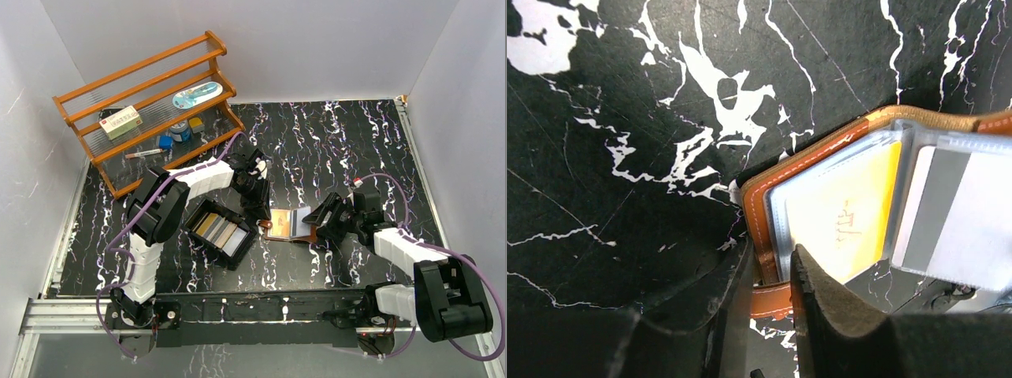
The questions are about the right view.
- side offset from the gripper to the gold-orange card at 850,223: Right by 36 millimeters
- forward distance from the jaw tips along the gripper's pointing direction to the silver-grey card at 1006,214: 8 millimeters
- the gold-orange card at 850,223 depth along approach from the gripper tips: 16 millimeters
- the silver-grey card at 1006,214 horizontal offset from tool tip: Right by 97 millimeters
